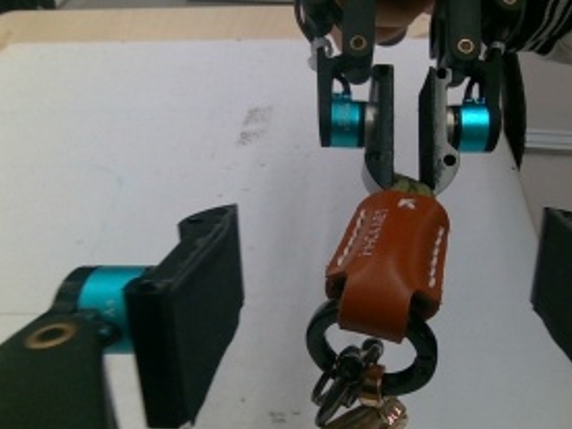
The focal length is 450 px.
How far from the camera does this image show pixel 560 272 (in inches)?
3.41

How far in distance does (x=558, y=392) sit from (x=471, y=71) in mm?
185

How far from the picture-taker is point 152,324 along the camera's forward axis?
7.2cm

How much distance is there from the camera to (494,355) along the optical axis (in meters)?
0.239

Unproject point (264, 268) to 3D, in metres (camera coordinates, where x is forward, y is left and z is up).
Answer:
(0.298, 0.013, -0.035)

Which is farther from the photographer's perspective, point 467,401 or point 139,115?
point 139,115

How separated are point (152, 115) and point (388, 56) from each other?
231 millimetres

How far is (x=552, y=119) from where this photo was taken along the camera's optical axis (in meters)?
1.303

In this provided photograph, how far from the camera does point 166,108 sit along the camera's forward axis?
42.2 centimetres

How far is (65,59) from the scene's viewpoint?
1.627ft

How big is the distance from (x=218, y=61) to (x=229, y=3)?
5.605 feet

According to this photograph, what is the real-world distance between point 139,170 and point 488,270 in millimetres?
271

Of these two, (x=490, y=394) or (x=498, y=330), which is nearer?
(x=490, y=394)

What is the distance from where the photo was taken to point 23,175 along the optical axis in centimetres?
38.5

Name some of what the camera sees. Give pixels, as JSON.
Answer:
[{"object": "black ring", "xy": [372, 347]}]

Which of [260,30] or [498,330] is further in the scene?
[260,30]

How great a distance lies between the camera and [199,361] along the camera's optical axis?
8.1cm

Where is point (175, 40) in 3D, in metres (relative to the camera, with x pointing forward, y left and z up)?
(0.513, 0.120, 0.191)
